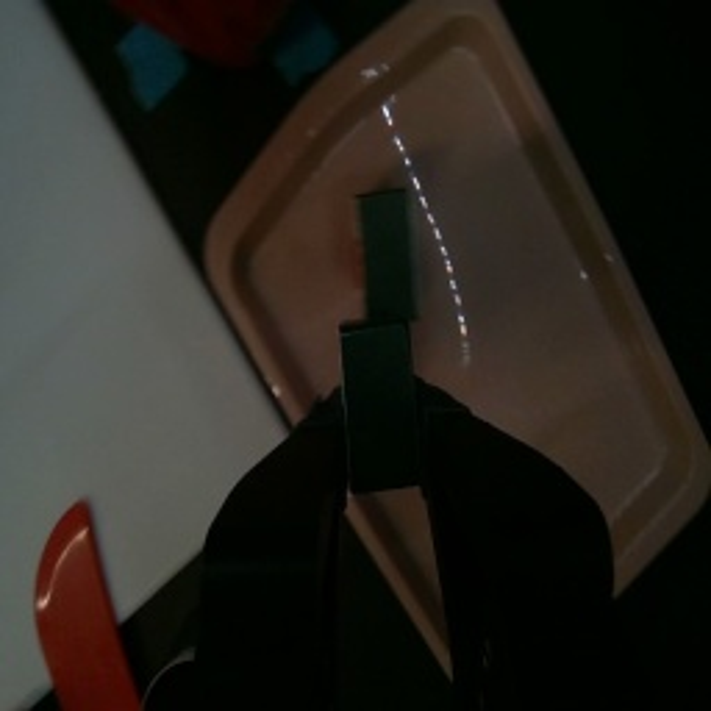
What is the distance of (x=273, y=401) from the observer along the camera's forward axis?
0.21m

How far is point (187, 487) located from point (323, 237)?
114 mm

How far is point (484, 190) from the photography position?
205 mm

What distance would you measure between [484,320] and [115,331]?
0.18 m

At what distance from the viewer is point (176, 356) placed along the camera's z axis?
207 mm

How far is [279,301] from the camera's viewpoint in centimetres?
21.1

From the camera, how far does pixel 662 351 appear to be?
20.8 centimetres

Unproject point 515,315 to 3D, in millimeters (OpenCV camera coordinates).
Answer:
(77, -15, 213)

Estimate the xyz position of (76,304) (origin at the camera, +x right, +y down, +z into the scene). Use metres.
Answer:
(-0.134, -0.019, 0.205)

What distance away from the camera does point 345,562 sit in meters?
0.22

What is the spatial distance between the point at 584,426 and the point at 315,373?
13.8 centimetres

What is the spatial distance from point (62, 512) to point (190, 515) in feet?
0.21

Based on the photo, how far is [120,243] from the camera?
0.20 m

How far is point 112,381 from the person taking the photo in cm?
20.8
